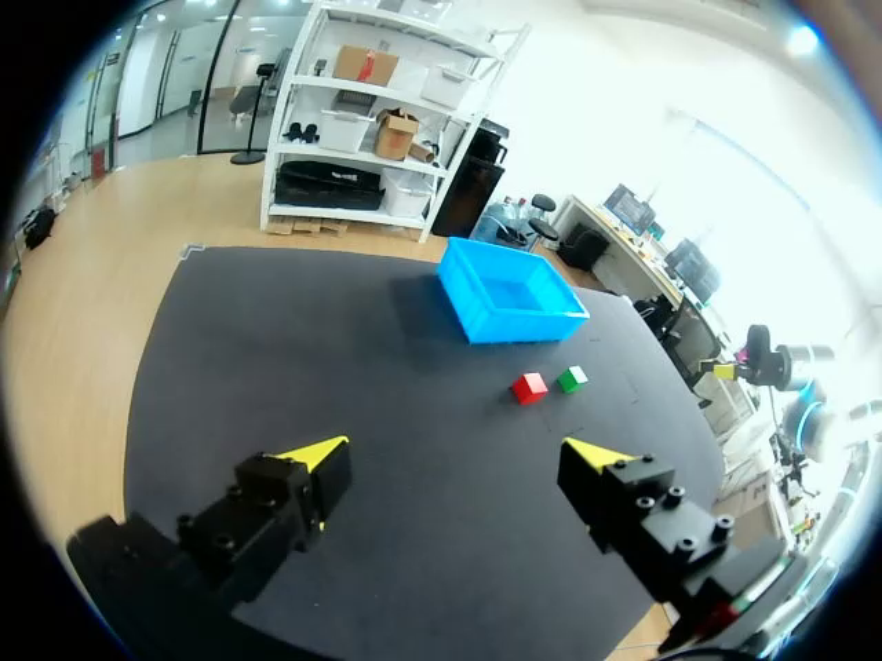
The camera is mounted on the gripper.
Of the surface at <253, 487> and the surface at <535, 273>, the surface at <253, 487> is higher.
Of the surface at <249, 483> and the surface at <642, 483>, the surface at <642, 483> is higher.
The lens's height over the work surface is 0.266 m.
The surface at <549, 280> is 0.052 m above the work surface.
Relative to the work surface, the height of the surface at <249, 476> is 0.176 m.
